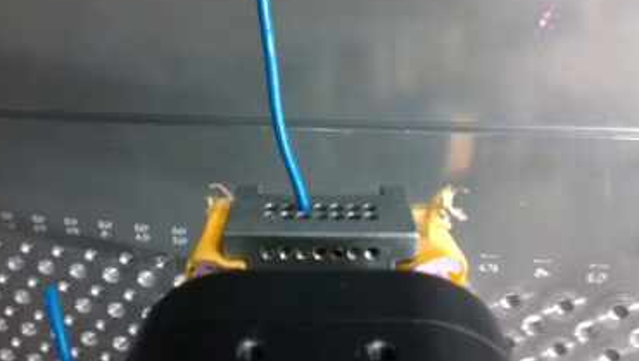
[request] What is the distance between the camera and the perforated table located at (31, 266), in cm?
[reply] 27.7 cm
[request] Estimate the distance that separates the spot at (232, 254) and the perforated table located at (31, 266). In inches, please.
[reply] 8.2 in
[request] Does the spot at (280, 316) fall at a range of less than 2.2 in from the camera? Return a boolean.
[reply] false
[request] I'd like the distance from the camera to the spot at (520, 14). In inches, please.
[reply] 7.2 in
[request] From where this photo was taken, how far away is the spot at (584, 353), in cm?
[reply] 20.9 cm
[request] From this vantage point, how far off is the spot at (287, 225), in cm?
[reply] 11.8 cm
